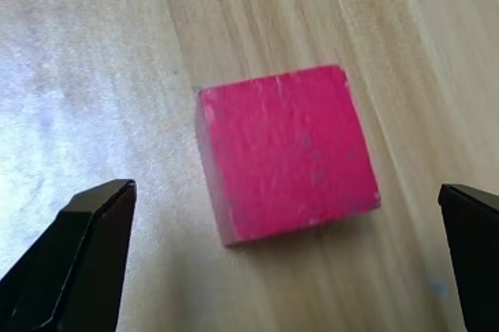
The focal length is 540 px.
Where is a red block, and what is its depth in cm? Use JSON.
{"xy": [282, 144], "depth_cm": 13.6}
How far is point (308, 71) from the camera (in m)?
0.141
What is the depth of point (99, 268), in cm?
10.0
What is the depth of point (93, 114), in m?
0.172
